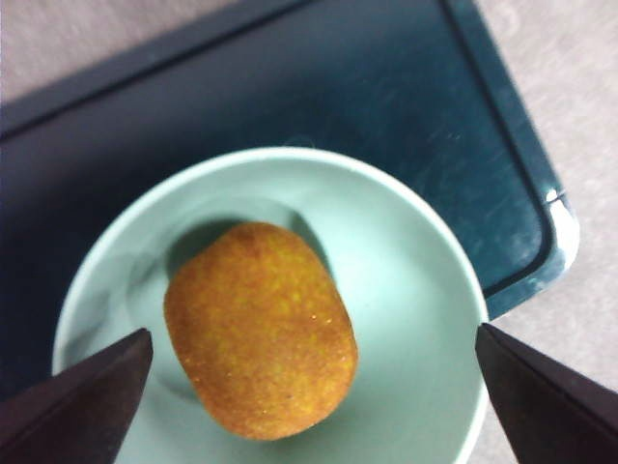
Given 9 centimeters, is the spot at (435, 125) nearer the camera than that? No
what depth is the orange-brown fruit at (262, 330) at
I need it in centimeters. 13.6 centimeters
Does the camera see the spot at (279, 172) at a greater distance than the spot at (544, 108)? No
Between the teal-green bowl at (406, 262) and the orange-brown fruit at (262, 330), what's the distance, in centimeters? 5.9 centimeters
So is the teal-green bowl at (406, 262) further from the camera than 9.2 centimeters, would you say? Yes
If you stretched a string from the spot at (544, 108) straight to the spot at (174, 90), how long would it be, in centimeters? 16.2 centimeters
Please determine how far apart the spot at (525, 279) and the spot at (279, 172) are. I need it in centimeters. 12.1 centimeters
Report the depth value at the spot at (33, 19). I need it in centimeters. 17.2 centimeters
